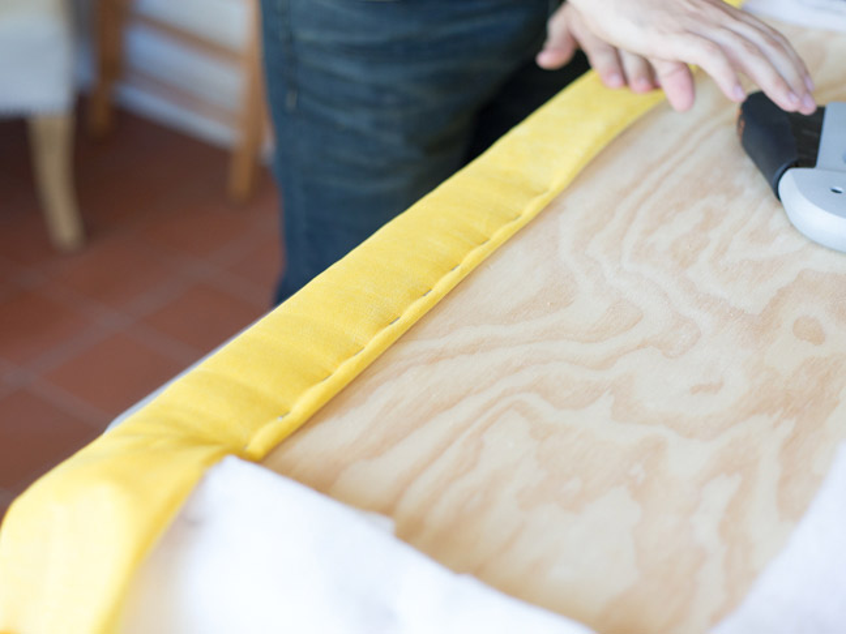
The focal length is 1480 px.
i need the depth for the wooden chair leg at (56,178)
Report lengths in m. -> It's about 2.629 metres away.
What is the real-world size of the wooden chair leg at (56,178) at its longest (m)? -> I'd guess 0.240 metres.
